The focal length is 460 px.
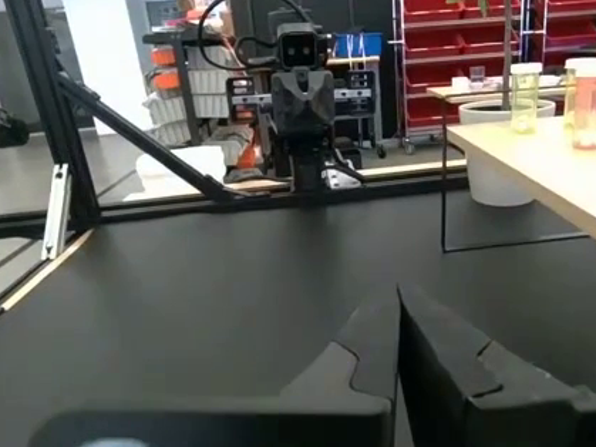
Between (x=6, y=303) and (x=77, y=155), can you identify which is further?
(x=77, y=155)

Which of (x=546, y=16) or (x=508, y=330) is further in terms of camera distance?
(x=546, y=16)

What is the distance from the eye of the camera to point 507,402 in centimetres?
5.2

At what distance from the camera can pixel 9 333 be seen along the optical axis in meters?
0.489

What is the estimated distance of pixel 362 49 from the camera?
13.328ft

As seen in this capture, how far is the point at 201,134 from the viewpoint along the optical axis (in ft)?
9.463

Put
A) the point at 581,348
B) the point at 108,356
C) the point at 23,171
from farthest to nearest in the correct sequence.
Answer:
the point at 23,171, the point at 108,356, the point at 581,348

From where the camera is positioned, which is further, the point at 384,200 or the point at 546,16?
the point at 546,16

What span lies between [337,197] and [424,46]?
3.924 metres

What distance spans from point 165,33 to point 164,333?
2469mm

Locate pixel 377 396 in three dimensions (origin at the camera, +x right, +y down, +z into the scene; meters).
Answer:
(0.010, 0.021, 0.056)

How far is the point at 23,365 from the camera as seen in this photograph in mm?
433

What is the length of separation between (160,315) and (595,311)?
416mm

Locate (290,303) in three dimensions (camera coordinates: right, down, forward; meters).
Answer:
(-0.006, 0.081, 0.469)

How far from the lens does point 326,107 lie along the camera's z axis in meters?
0.572

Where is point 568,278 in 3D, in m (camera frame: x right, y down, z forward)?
(0.275, 0.056, 0.440)

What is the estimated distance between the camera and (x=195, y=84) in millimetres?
2681

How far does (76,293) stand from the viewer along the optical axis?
553 millimetres

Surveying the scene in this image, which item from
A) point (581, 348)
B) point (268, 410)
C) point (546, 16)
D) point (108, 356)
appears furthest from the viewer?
point (546, 16)

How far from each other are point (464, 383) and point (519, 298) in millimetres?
411

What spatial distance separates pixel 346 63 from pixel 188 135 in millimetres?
1832

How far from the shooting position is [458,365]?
0.208ft

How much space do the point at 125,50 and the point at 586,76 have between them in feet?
16.106
